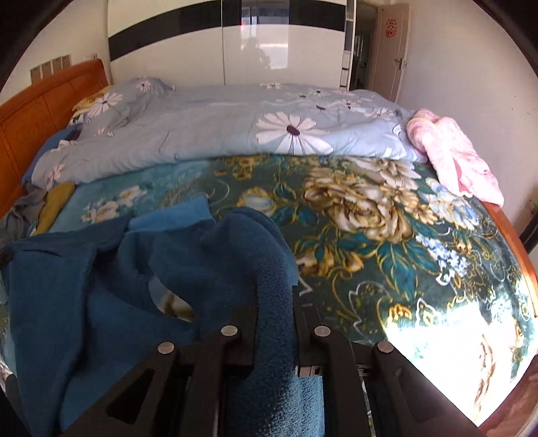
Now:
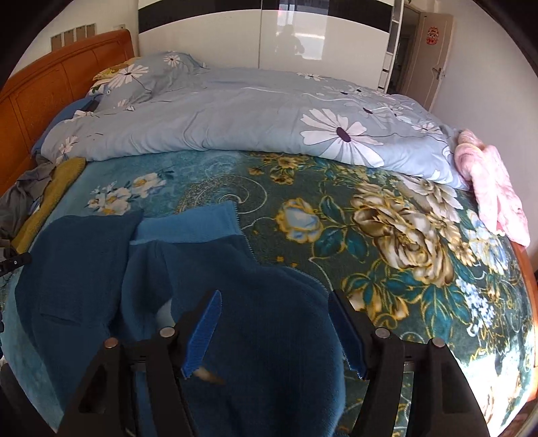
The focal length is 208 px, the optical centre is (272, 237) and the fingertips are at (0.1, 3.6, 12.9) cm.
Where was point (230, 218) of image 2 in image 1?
[203, 208]
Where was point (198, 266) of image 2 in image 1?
[177, 243]
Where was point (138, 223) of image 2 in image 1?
[128, 222]
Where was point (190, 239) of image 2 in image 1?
[171, 227]
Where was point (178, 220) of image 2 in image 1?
[161, 214]
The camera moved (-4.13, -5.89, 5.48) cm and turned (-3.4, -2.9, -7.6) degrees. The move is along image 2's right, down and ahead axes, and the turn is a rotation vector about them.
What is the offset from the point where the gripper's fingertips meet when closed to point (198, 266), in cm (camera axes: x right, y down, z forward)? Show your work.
In image 1: (177, 243)
Lens distortion: small
Without the rotation = (177, 243) rotated by (3.4, 2.9, 7.6) degrees = (190, 219)
Shift in y = 219 - 266 = -47 px
Pixels from centre = 219 - 237 = -18 px
Depth = (focal length * move down - pixels from centre * move ahead) / shift = (208 * (-5.89) - (-18) * 5.48) / (-47) = (-1225.12 - (-98.64)) / (-47) = -1126.48 / (-47) = 24.0 cm
Right of the camera ≈ -9.0 cm
Down from the camera ≈ 3.6 cm
From the fingertips = (right, down, depth) - fingertips = (-9.0, 3.6, 24.0) - (0.1, 3.6, 12.9) = (-9.1, 0.0, 11.1) cm
If I closed now, would that point be between the fingertips? no
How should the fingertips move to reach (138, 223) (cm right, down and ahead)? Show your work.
In image 1: (128, 222)
Lens distortion: too large to triangulate
Estimated depth ≈ 27.6 cm
Right of the camera ≈ -21.2 cm
Down from the camera ≈ -2.2 cm
From the fingertips = (right, down, depth) - fingertips = (-21.2, -2.2, 27.6) - (0.1, 3.6, 12.9) = (-21.3, -5.8, 14.7) cm
If I closed now, would that point be between the fingertips? no
